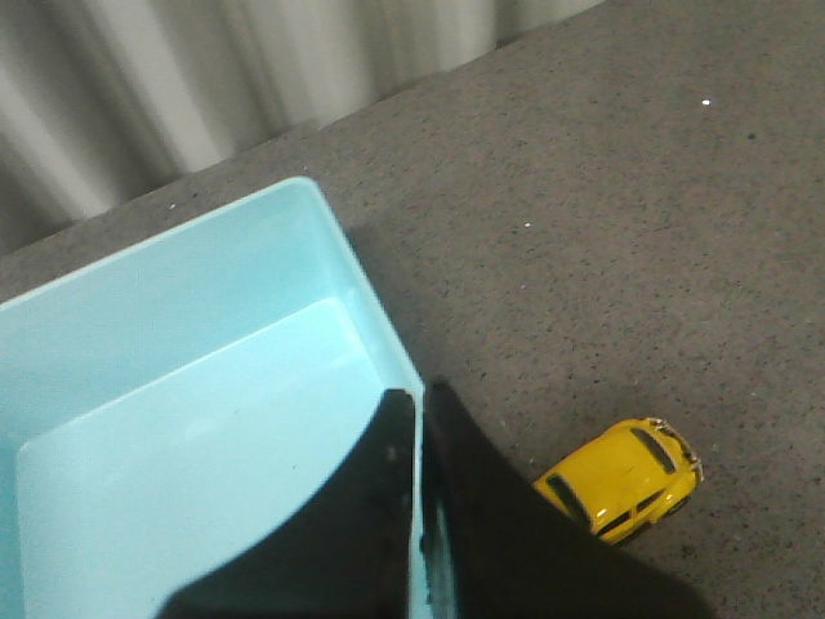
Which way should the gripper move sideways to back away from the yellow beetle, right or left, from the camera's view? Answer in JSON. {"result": "left"}
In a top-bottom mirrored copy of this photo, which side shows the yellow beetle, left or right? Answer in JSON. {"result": "right"}
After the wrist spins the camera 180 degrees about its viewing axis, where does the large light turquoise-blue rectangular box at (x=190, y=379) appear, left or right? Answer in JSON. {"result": "right"}
